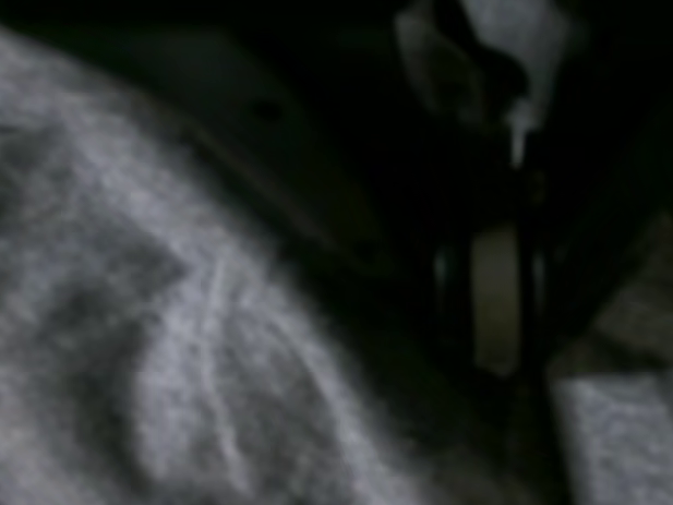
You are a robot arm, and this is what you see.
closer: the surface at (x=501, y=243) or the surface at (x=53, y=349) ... The surface at (x=501, y=243)
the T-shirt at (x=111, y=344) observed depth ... 131 mm
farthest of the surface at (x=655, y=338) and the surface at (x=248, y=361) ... The surface at (x=248, y=361)
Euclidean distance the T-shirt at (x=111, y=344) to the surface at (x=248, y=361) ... 29 mm
